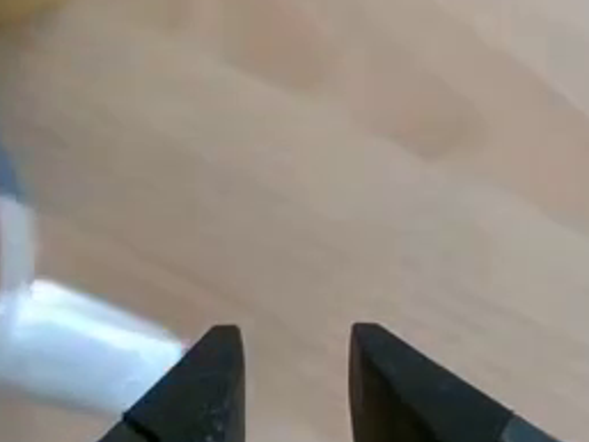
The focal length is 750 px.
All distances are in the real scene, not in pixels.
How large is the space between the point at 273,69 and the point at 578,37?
0.305 feet

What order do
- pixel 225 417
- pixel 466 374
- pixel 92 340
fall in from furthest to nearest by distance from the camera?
1. pixel 466 374
2. pixel 92 340
3. pixel 225 417

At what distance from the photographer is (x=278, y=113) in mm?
208

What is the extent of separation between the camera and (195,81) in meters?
0.204

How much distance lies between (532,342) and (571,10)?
0.099 metres

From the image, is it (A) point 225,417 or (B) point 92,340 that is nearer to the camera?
(A) point 225,417

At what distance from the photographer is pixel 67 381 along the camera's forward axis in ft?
0.631

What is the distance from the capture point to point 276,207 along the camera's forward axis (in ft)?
0.678

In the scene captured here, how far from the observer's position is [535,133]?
0.734 ft

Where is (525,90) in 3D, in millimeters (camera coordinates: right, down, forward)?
(67, -38, 224)

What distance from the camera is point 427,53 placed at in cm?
21.8

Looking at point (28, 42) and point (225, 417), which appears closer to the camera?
point (225, 417)

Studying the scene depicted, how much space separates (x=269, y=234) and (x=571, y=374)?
97mm

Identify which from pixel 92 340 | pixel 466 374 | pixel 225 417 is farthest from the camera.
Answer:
pixel 466 374

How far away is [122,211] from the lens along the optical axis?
19.8 centimetres

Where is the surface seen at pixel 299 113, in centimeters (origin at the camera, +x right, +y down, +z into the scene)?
(0.1, -3.0, 21.0)

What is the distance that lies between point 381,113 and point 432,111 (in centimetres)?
1.5

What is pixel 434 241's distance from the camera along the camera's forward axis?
0.706 feet

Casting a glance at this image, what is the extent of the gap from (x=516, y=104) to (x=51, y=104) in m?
0.133

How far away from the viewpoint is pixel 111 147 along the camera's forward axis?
19.8 cm

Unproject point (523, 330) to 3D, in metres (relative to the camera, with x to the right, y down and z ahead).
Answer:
(0.065, 0.032, 0.219)
